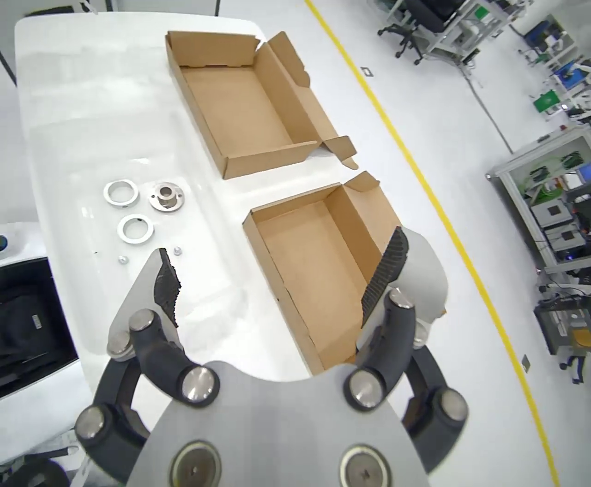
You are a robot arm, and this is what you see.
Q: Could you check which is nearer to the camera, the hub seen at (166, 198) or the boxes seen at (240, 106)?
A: The hub
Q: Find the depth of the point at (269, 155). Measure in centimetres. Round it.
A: 43 cm
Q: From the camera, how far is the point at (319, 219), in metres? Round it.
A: 0.49 m
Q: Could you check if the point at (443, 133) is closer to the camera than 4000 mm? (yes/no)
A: Yes
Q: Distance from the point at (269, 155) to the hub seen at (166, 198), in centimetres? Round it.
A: 20 cm
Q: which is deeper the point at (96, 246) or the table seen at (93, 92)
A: The table seen at (93, 92)
